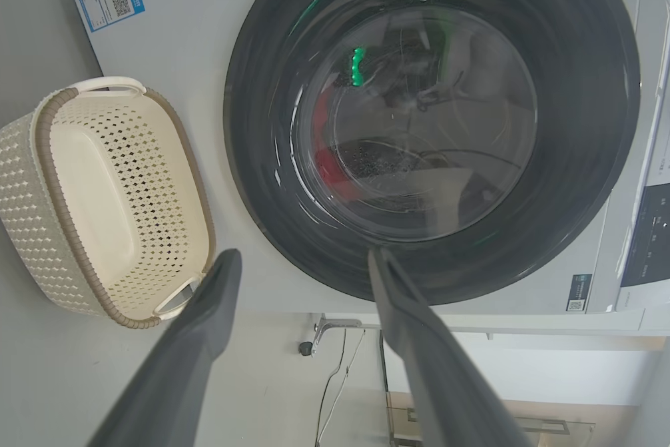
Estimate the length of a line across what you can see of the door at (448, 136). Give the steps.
Real size ≈ 45.6 cm
Edge pixels: (225, 136), (633, 136)
Apparent size = 633 - 225 = 408 px
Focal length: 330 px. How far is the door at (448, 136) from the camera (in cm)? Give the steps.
Depth = focal length · real size / apparent size = 330 · 45.6 / 408 = 36.9 cm
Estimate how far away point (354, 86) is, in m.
0.452
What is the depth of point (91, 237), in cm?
50.2
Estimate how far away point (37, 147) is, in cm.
29.9
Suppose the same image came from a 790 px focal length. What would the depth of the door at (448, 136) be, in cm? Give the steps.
Depth = focal length · real size / apparent size = 790 · 45.6 / 408 = 88.3 cm
